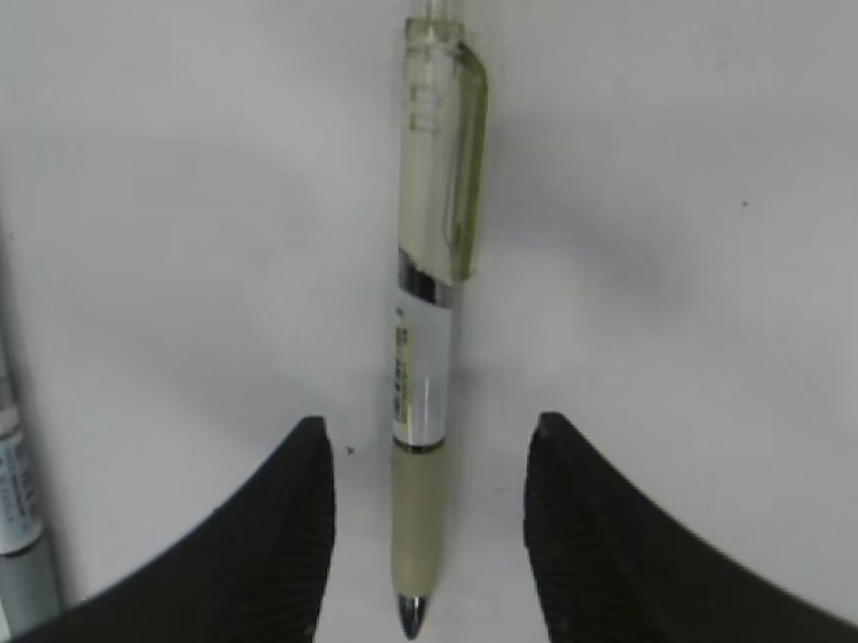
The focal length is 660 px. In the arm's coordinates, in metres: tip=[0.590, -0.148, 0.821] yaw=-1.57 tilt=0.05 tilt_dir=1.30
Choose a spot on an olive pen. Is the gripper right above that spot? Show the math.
Olive pen: at (429, 348)
Spot straight below the gripper: (427, 388)
Error right in the picture: about 0.001 m
Error up in the picture: about 0.008 m
Picture right, in the arm's axes = (cos(yaw), sin(yaw)) = (cos(-1.57), sin(-1.57)) = (0.001, -1.000)
Picture up, in the arm's axes = (-sin(yaw), cos(yaw)) = (1.000, 0.001)
Move = error right * picture right + error up * picture up = 0.001 * (0.001, -1.000) + 0.008 * (1.000, 0.001) = (0.008, -0.001) m
Goal = tip + move = (0.590, -0.148) + (0.008, -0.001) = (0.598, -0.149) m
Distance to move = sqrt(0.008^2 + (-0.001)^2) = 0.008 m
Lined up (within 0.02 m)? 0.008 < 0.02, so yes
